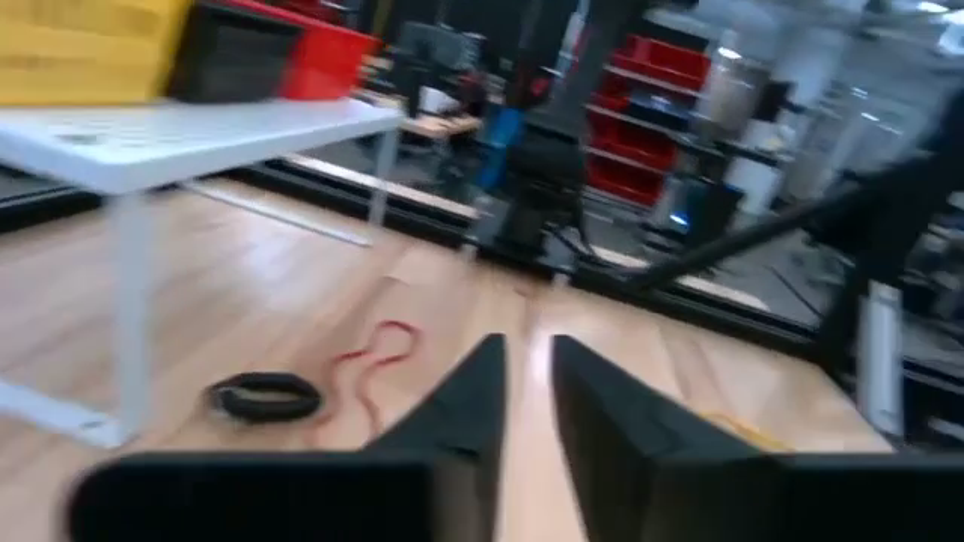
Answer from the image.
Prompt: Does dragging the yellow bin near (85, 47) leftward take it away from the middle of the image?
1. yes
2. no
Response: 1

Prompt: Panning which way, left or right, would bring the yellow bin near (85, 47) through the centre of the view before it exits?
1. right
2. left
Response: 2

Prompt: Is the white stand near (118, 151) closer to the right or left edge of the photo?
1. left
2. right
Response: 1

